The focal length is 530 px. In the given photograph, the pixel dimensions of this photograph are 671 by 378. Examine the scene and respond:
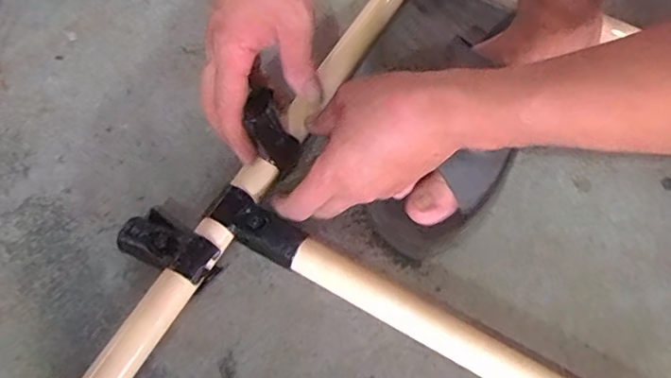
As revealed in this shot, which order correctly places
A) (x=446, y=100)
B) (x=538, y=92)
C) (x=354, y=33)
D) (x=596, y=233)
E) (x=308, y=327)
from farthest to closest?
(x=354, y=33) > (x=596, y=233) > (x=308, y=327) > (x=446, y=100) > (x=538, y=92)

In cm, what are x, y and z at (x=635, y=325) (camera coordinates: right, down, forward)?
(23.4, 10.6, 41.0)

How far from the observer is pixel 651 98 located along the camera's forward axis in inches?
10.33

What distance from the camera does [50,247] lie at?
429 millimetres

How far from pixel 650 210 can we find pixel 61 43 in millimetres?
573

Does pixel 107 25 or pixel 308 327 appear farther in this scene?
pixel 107 25

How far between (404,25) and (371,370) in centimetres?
34.2

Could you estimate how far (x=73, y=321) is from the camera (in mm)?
403

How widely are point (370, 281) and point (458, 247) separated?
9.1 centimetres

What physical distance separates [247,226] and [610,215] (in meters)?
0.309

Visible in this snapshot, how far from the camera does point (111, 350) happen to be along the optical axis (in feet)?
1.195

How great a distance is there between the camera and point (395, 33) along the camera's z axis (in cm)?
53.9

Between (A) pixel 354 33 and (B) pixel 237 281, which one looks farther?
(A) pixel 354 33

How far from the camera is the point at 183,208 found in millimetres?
446

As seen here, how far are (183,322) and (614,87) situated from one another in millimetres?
329

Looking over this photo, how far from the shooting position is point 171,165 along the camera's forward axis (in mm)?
463

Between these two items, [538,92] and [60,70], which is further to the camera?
[60,70]

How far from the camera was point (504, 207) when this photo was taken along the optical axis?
0.449m

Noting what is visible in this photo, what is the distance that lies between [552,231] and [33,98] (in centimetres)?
48.6

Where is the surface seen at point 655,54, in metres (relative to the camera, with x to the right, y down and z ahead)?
(0.163, -0.068, 0.268)

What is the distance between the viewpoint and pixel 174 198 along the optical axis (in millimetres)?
448

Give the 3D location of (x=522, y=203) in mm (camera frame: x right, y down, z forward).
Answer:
(160, 13, 453)

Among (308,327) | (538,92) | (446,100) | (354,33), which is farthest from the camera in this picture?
(354,33)
